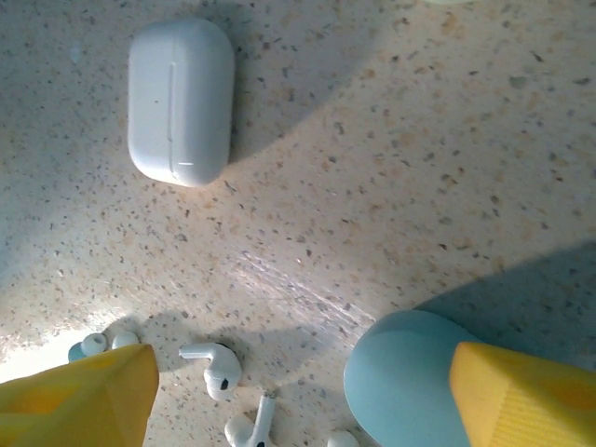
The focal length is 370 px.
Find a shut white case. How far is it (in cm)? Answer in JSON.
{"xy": [180, 101], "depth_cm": 12.5}
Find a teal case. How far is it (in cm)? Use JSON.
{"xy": [410, 377], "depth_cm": 10.2}
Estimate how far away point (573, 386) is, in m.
0.070
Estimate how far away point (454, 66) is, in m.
0.106
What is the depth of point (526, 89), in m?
0.100
